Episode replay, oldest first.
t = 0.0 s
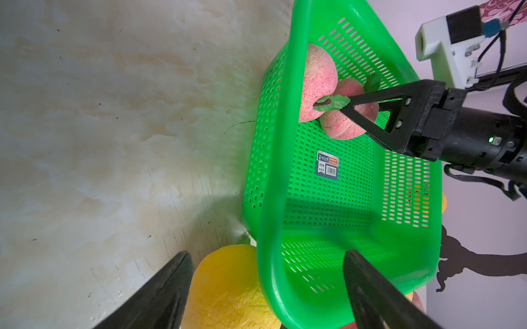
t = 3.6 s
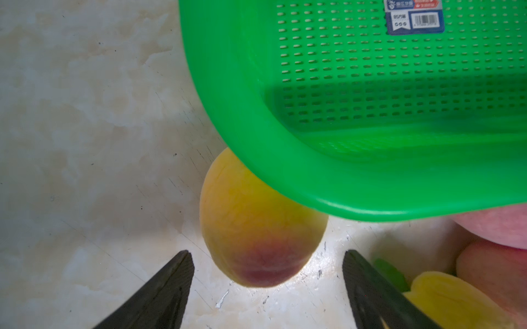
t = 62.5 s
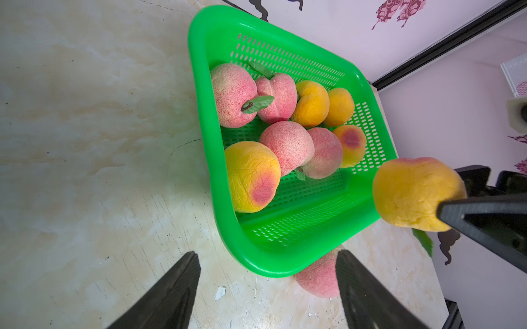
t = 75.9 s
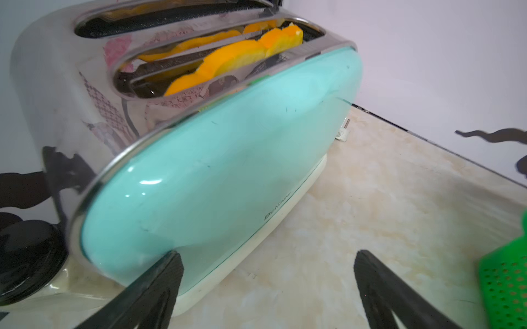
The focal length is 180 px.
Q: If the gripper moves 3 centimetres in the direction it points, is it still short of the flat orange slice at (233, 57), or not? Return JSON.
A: {"answer": true}
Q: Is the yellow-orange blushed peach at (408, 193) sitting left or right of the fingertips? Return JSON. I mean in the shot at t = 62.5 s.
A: {"answer": "right"}
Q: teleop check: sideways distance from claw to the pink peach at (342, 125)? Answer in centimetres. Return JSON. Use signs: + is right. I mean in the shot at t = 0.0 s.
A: {"right_cm": 9.8}
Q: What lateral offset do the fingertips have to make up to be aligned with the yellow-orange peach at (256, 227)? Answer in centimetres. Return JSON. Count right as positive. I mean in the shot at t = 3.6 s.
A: {"right_cm": -0.4}
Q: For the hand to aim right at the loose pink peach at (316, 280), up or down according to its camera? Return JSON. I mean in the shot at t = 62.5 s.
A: {"answer": "down"}
